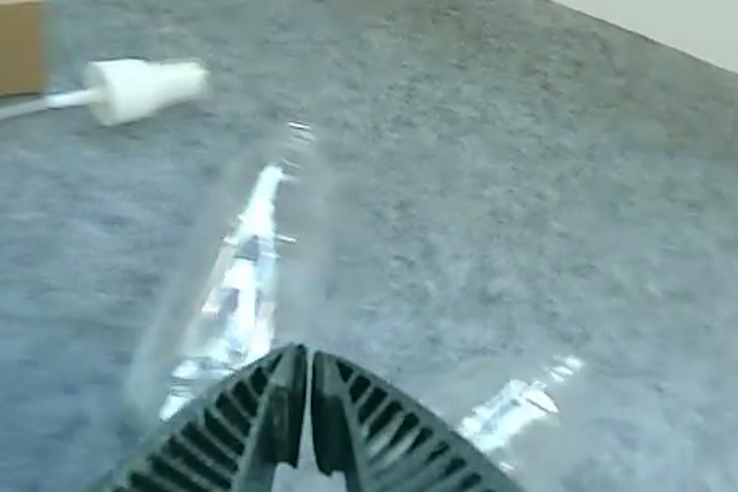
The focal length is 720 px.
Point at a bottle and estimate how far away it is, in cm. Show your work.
Position in the image: (245, 300)
Endpoints: (193, 259), (311, 315)
Size in the image = sqrt((311 - 193)^2 + (315 - 259)^2) = 131 px
Actual size: about 4.3 cm
Depth = focal length * actual size / size in the image = 720 * 4.3 / 131 = 23.6 cm
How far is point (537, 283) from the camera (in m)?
0.27
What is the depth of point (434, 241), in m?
0.27
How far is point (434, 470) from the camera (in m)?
0.10
